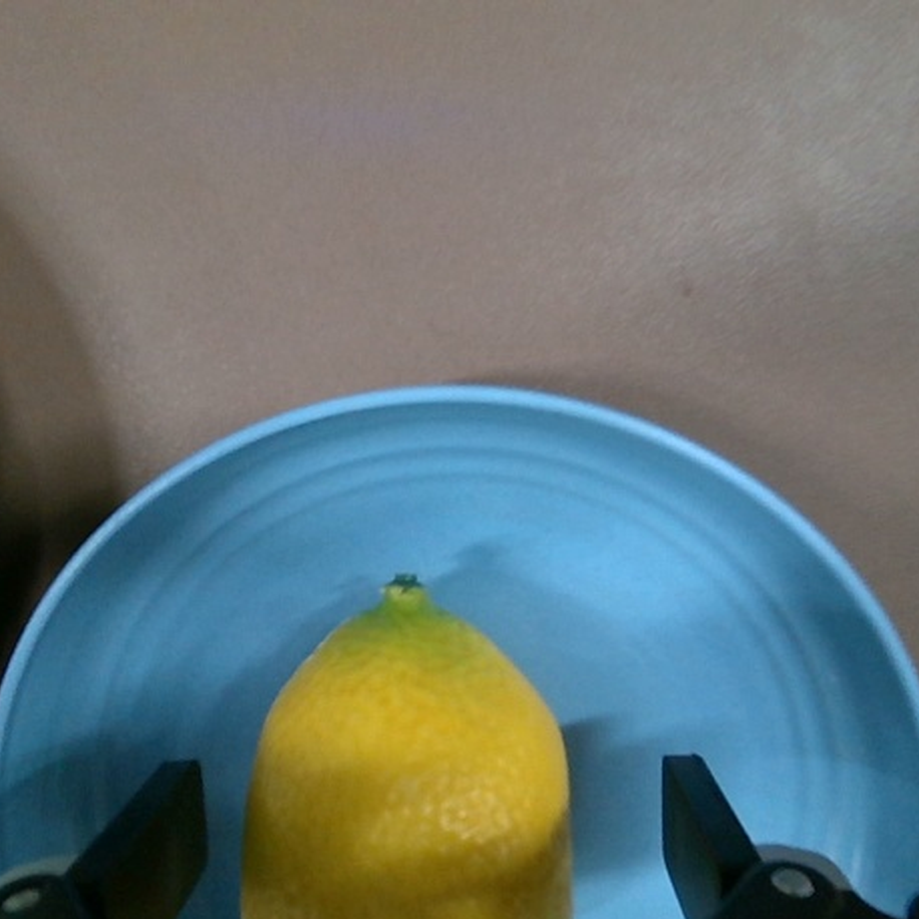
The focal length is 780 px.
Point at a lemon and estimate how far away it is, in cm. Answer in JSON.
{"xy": [408, 793], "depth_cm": 11.9}
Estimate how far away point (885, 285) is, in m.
0.16
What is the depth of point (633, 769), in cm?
17.2
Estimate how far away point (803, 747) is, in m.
0.16
